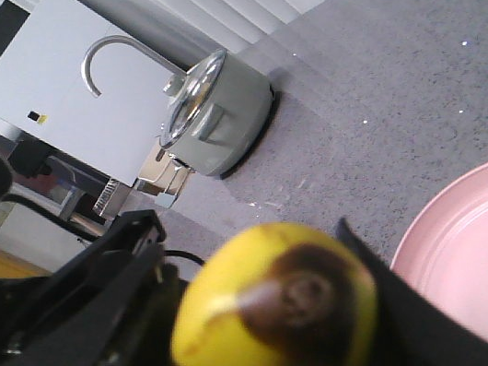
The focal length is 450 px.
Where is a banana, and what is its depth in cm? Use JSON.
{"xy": [280, 306], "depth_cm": 7.0}
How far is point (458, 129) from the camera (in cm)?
44.2
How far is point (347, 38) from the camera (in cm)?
77.9
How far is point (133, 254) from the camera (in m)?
0.26
